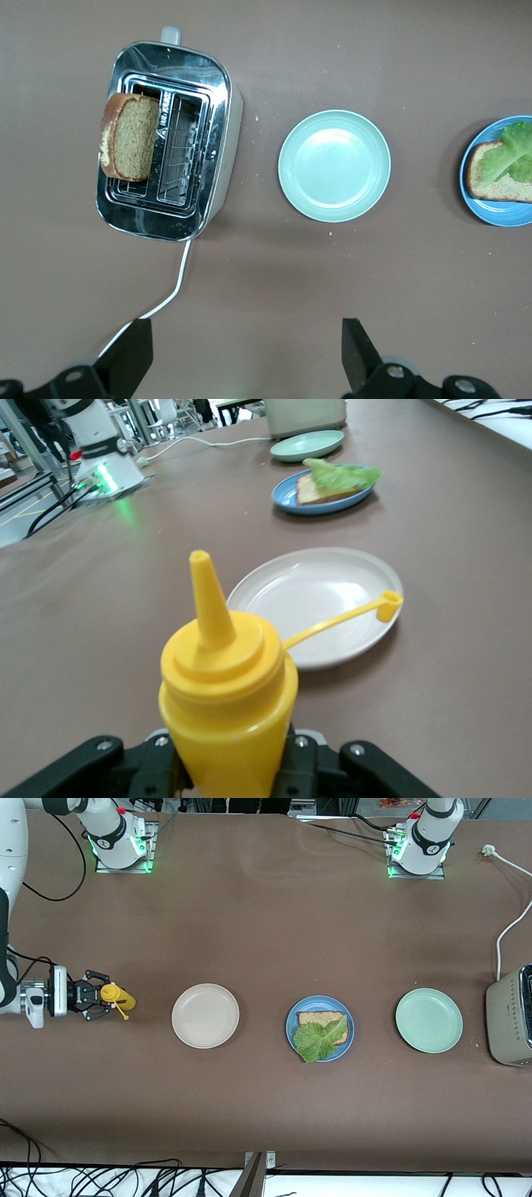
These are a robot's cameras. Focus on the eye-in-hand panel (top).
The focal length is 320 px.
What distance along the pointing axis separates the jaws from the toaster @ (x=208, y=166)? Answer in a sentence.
Moving straight along its axis, the tool tip reaches the level of the toaster @ (x=208, y=166) after 256 mm.
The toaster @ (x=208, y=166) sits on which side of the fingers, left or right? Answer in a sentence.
With respect to the fingers, the toaster @ (x=208, y=166) is located on the left.
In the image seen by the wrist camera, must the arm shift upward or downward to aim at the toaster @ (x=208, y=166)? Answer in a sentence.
From the wrist cam's viewpoint, getting the tool on the toaster @ (x=208, y=166) means going up.
